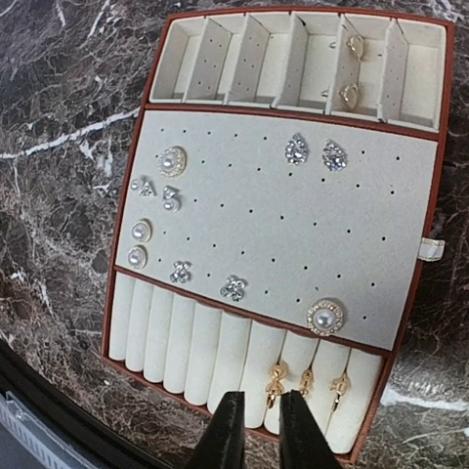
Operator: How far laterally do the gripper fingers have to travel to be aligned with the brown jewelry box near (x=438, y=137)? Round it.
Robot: right: 7 centimetres
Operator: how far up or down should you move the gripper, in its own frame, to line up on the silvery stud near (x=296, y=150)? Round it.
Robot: up: 6 centimetres
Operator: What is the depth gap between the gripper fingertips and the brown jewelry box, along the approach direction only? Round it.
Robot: 6 centimetres
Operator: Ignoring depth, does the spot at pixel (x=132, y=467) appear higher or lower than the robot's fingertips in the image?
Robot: lower
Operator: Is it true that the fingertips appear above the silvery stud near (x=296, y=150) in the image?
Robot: no
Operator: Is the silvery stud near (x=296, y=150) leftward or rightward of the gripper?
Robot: right
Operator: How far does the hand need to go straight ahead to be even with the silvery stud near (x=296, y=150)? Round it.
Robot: 8 centimetres
